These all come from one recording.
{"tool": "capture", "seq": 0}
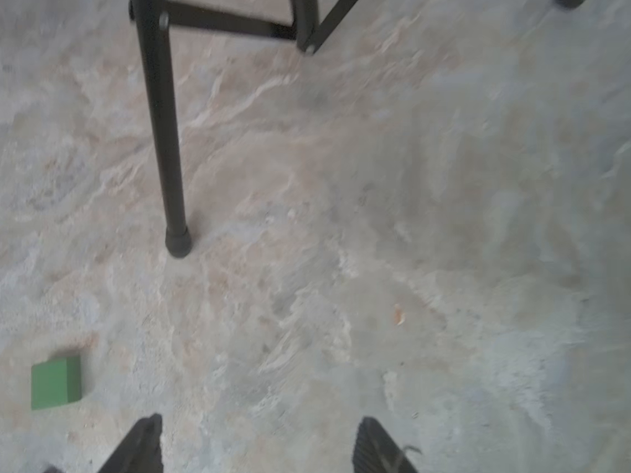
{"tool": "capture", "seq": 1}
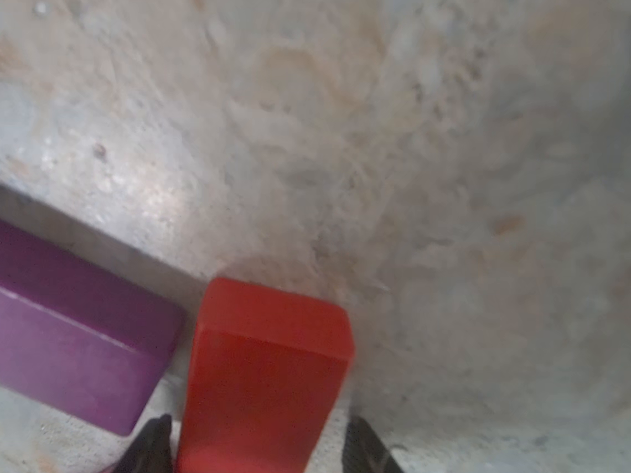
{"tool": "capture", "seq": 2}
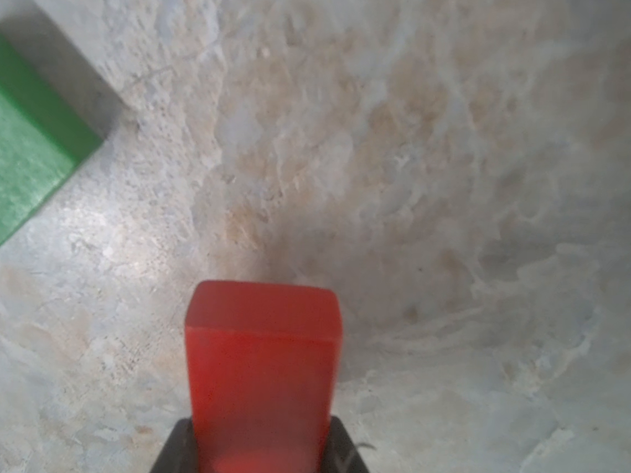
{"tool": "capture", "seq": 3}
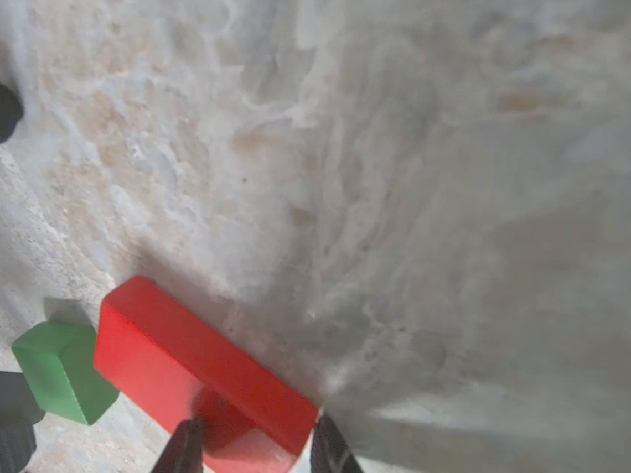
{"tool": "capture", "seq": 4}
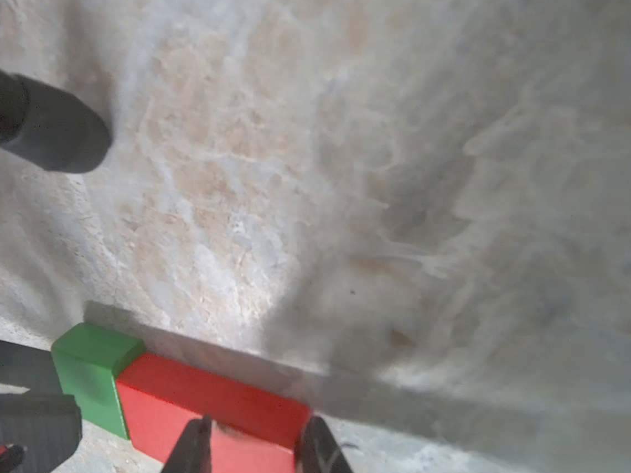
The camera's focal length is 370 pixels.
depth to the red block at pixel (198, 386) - 112mm
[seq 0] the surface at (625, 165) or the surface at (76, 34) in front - the surface at (625, 165)
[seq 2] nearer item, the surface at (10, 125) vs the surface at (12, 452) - the surface at (10, 125)
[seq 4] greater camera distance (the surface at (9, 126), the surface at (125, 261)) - the surface at (125, 261)
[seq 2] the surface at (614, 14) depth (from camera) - 92mm
